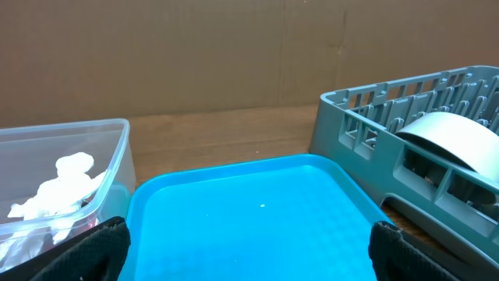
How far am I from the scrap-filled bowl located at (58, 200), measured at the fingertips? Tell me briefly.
0.233 metres in a straight line.
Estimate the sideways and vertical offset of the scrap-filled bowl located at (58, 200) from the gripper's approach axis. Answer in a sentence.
You'd move 0.182 metres left and 0.083 metres down.
